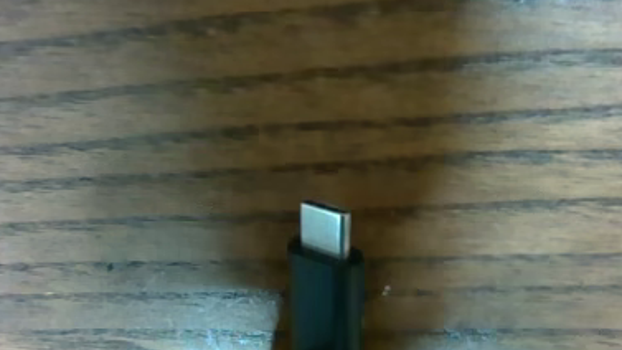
What distance is point x=332, y=14 from the camera at? (in cm)

7.3

how far between point x=86, y=10 and point x=434, y=65
(in cm)

4.8

How long would a straight line from point x=2, y=52 to point x=466, y=251 be? (in cm)

7.4

Give the depth of point x=86, y=10 relative to the camera. (in cm)

7.5

